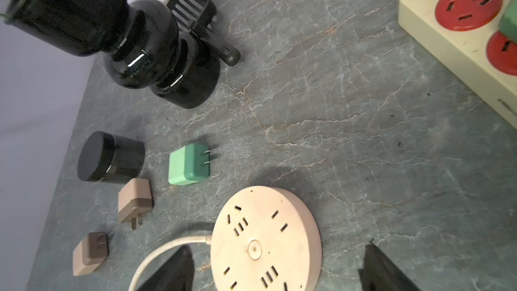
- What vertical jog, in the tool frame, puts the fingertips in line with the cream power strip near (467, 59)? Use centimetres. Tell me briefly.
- Move the gripper 6.5 centimetres up.
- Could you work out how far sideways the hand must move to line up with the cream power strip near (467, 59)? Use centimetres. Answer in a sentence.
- I need to move sideways to line up with the cream power strip near (467, 59), and the move is 13.3 centimetres to the right.
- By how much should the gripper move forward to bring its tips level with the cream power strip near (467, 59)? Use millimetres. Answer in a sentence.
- Projected onto the approach axis, the distance from the fingertips to the cream power strip near (467, 59) comes to 96 millimetres.
